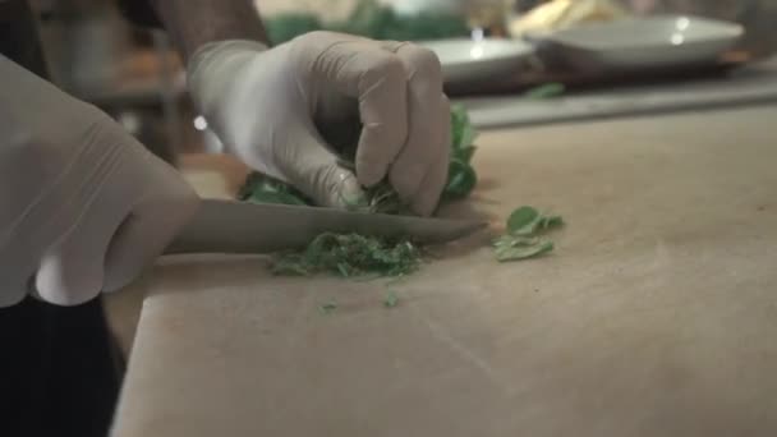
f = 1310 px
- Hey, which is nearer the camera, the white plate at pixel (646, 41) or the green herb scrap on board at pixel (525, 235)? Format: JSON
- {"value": "green herb scrap on board"}
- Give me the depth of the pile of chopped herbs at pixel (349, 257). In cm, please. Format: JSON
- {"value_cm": 77.1}
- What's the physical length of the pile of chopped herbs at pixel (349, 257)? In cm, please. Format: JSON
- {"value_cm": 8.6}
